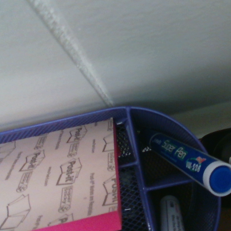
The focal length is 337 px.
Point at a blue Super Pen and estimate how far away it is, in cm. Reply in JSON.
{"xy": [192, 163], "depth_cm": 19.8}
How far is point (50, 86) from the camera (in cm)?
16.4
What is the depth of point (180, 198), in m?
0.277
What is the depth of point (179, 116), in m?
0.363
